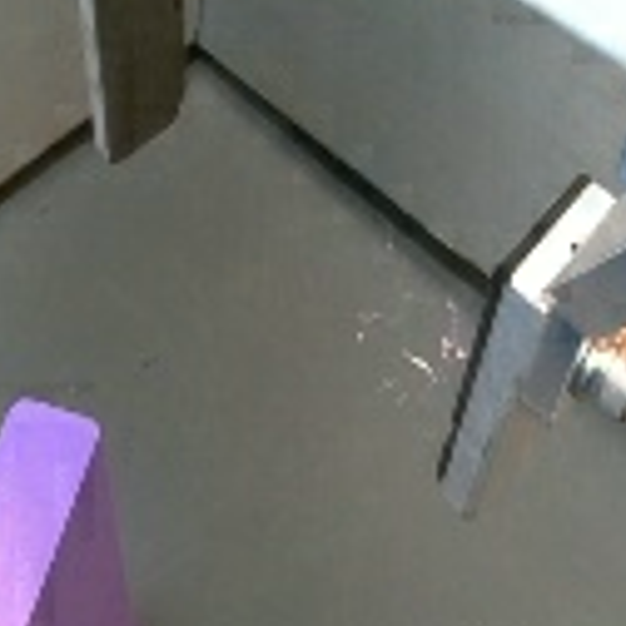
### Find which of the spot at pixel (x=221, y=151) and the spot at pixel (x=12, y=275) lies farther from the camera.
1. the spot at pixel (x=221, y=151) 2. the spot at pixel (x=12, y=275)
1

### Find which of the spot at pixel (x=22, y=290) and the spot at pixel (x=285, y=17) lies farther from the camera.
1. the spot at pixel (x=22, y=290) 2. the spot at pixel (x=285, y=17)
2

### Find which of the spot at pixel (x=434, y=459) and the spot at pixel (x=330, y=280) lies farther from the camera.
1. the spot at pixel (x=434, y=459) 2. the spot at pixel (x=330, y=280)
2

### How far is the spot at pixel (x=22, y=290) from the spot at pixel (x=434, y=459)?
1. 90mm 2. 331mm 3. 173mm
3

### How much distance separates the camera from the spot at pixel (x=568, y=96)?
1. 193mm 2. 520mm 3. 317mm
3

